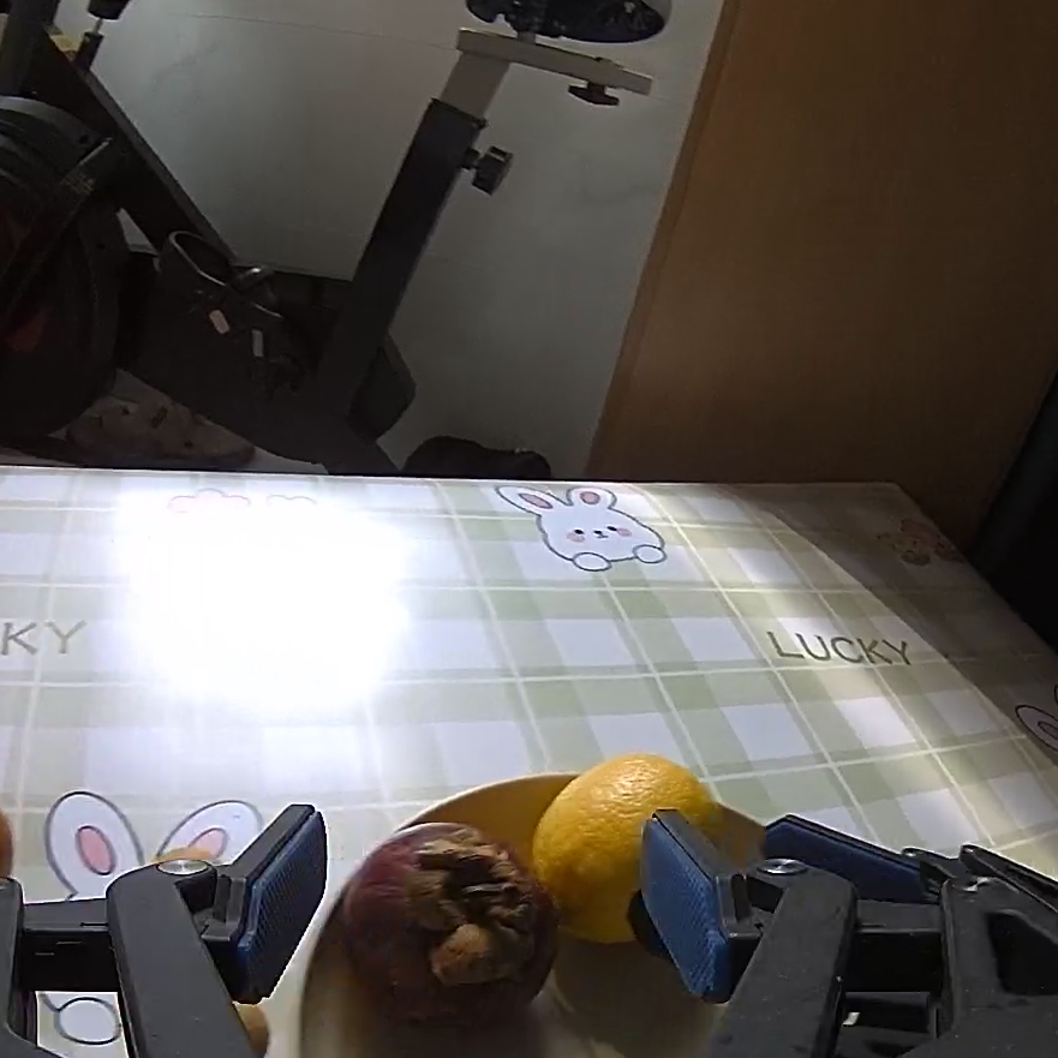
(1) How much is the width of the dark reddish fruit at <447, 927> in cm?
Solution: 5.9 centimeters.
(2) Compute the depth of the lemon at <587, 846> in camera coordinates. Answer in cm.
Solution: 25.5 centimeters.
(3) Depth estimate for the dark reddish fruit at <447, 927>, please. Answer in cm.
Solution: 21.7 centimeters.
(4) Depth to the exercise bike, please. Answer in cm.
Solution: 103.9 centimeters.
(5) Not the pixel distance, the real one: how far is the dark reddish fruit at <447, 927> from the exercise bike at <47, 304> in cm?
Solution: 110.7 centimeters.
